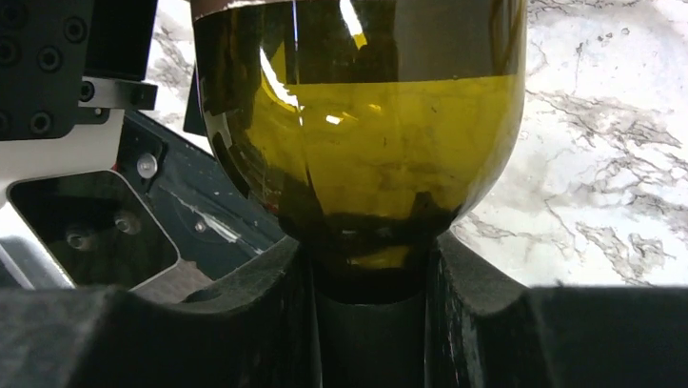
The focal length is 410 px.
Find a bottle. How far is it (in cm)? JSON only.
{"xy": [360, 26], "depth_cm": 7.0}
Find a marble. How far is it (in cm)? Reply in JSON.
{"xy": [639, 197], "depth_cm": 33.2}
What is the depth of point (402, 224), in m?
0.09
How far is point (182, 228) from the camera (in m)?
0.47
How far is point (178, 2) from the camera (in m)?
0.47
